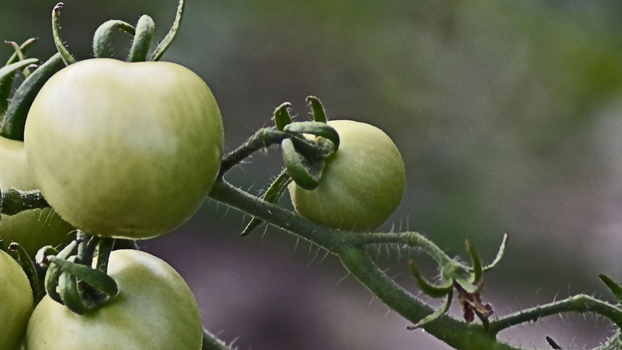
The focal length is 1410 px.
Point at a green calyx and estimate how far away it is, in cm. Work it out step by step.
Position in the image: (293, 151)
Edge pixels: (241, 235), (324, 111)
Span in pixels = sqrt((324 - 241)^2 + (235 - 111)^2) = 149 px
Physical span: about 3.6 cm
Depth = focal length * physical span / span in pixels = 1410 * 3.6 / 149 = 34.1 cm
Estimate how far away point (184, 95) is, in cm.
31.8
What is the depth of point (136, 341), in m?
0.336
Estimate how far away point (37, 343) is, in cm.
33.7
